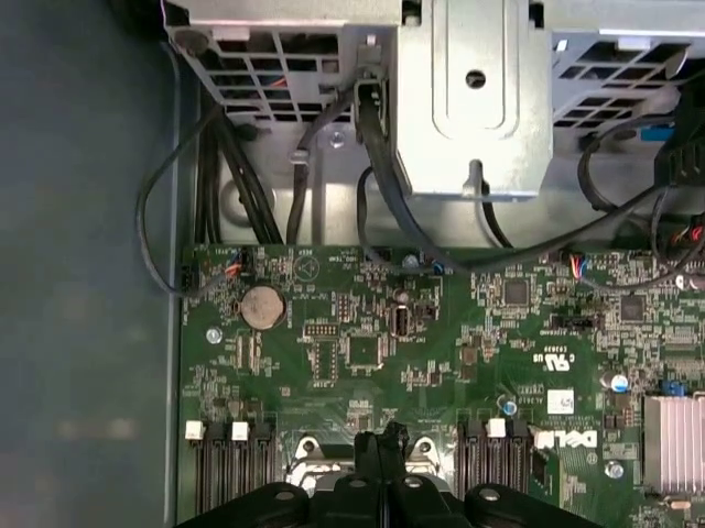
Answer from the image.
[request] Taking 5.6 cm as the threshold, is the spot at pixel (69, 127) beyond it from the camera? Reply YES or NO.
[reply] YES.
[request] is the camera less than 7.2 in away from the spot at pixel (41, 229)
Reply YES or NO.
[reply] YES.
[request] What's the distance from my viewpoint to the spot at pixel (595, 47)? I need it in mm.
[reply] 148 mm.
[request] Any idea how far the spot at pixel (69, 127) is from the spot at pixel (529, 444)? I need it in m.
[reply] 0.225 m.
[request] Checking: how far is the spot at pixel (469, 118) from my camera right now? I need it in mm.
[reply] 134 mm.
